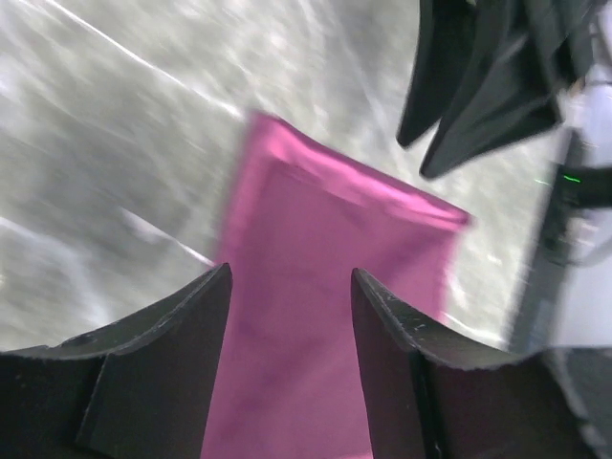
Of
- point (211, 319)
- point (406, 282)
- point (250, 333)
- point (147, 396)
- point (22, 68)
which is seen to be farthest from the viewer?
point (406, 282)

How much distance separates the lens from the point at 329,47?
0.948 ft

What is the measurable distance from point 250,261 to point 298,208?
0.054 meters

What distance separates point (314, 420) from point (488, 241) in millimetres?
283

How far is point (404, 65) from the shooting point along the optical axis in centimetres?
34.1

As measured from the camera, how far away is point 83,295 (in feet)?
0.628

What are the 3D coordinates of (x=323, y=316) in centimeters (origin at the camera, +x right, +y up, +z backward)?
(1.4, -6.5, -28.5)

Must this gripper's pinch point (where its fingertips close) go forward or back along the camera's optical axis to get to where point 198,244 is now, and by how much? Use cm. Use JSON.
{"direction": "forward", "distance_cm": 7.8}

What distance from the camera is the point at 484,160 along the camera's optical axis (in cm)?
42.2

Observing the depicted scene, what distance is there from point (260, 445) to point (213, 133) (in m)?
0.209

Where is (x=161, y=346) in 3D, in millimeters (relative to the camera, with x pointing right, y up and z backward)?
(-31, -25, -80)

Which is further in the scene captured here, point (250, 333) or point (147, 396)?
point (250, 333)

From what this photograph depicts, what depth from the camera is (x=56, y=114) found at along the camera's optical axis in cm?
18.5

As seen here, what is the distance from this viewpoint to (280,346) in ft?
0.859

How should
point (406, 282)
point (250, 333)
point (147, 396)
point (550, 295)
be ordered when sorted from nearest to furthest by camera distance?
point (147, 396) < point (250, 333) < point (406, 282) < point (550, 295)

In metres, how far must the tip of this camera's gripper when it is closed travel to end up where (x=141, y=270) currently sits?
0.104

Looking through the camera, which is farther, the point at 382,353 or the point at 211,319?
the point at 211,319

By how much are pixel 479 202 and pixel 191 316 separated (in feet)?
1.288

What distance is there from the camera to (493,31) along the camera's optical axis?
168mm

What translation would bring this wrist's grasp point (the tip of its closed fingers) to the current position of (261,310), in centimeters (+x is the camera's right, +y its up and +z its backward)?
(-2.3, -3.5, -10.4)

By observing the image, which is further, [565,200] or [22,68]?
[565,200]

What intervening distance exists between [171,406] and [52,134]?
0.530ft

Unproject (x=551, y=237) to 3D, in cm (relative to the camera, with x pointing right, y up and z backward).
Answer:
(34.2, -0.8, -51.3)

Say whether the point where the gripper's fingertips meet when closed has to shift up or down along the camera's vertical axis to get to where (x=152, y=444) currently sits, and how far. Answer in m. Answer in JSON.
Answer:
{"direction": "down", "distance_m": 0.027}

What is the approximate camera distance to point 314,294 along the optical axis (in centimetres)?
27.9

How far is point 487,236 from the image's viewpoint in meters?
0.426

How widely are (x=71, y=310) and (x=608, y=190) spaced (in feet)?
2.001
